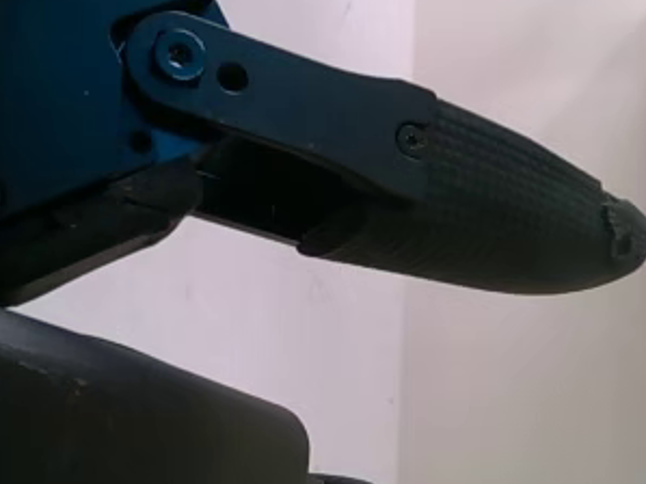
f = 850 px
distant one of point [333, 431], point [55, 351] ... point [333, 431]
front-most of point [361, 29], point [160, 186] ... point [160, 186]
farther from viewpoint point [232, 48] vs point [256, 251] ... point [256, 251]
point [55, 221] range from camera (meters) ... 0.09
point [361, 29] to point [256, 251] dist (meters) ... 0.25
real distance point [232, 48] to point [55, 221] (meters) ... 0.03
